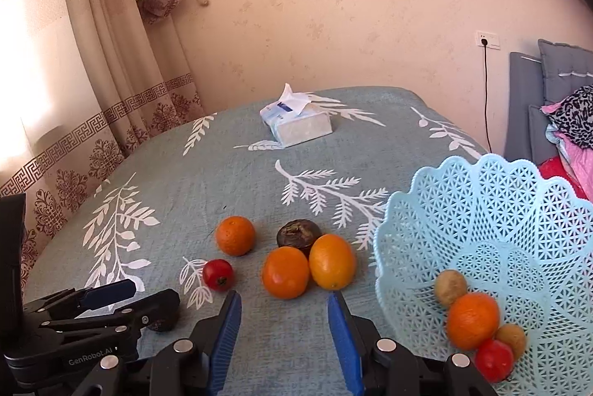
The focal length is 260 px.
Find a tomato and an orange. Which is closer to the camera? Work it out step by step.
Tomato: at (217, 272), depth ≈ 21.2 cm
Orange: at (332, 260), depth ≈ 18.4 cm
Depths: 18.4 < 21.2
Answer: orange
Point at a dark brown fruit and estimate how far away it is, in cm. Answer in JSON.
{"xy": [300, 234], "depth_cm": 22.1}
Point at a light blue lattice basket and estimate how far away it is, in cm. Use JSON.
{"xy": [465, 211], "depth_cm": 18.7}
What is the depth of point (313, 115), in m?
0.371
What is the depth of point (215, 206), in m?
0.325
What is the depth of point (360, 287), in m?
0.191
